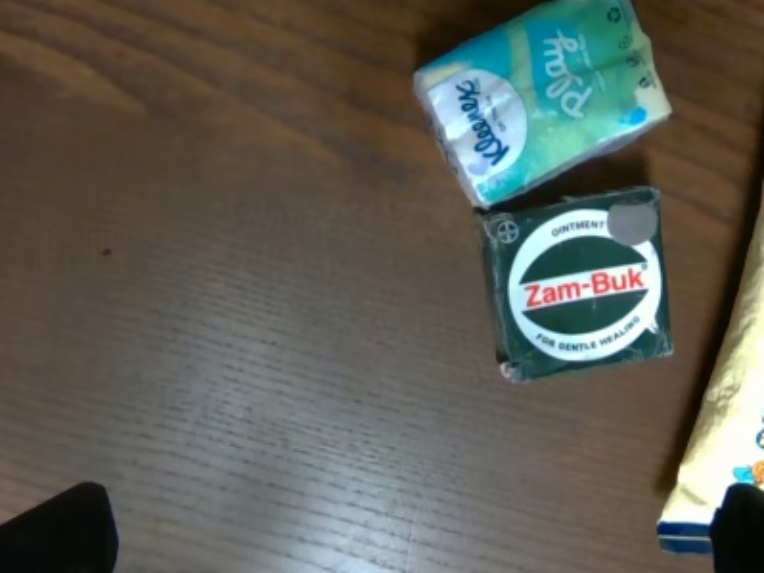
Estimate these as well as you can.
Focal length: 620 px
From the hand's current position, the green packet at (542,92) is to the right.
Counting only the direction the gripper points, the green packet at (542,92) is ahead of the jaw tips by 0.142 m.
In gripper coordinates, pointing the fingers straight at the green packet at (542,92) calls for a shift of 0.044 m to the right and 0.044 m up.
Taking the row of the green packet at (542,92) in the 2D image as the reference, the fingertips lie below it.
